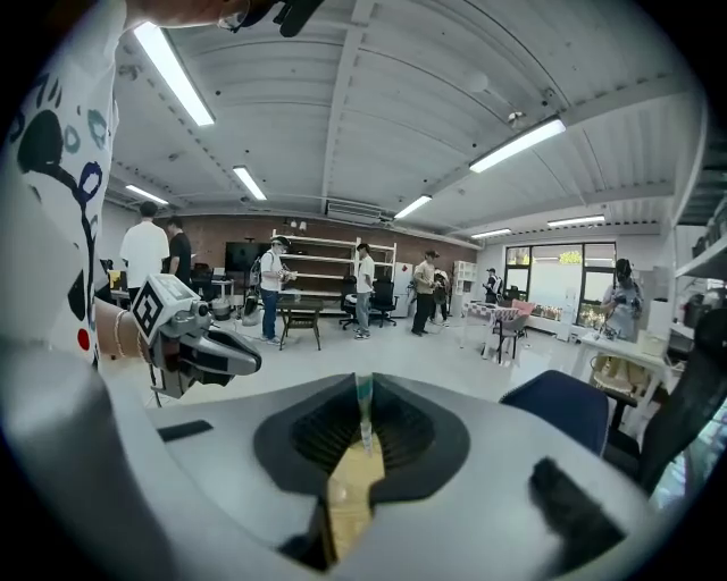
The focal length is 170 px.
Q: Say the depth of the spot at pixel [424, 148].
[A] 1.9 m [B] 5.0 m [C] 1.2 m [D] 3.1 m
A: A
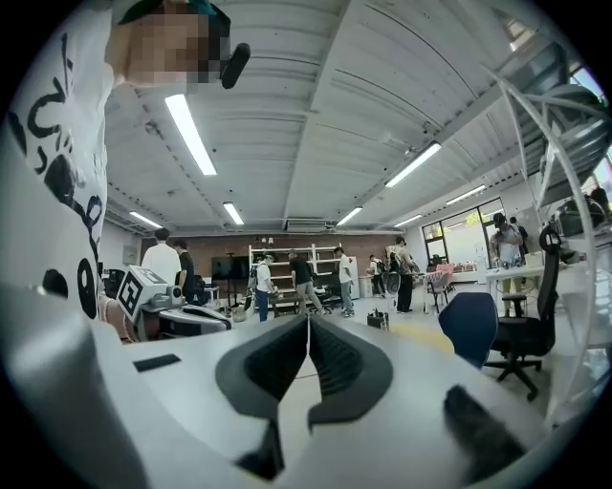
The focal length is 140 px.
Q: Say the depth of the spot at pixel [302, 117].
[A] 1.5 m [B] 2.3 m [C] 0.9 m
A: A
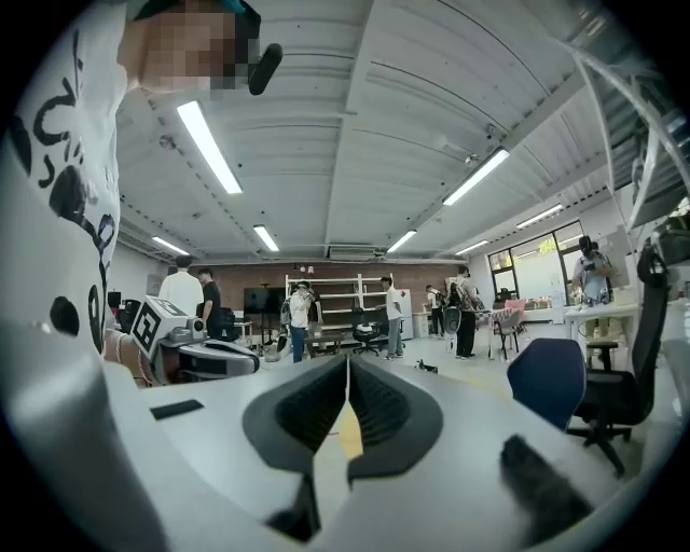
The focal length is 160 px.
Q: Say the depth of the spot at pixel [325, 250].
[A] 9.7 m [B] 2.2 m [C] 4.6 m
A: C
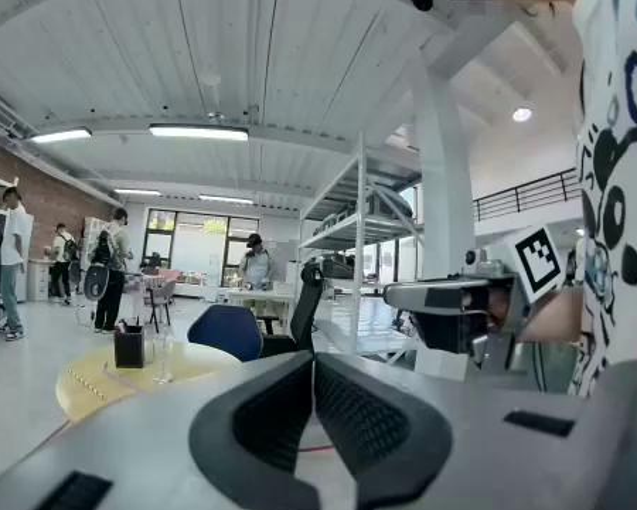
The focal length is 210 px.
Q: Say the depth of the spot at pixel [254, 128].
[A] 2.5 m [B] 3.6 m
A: A
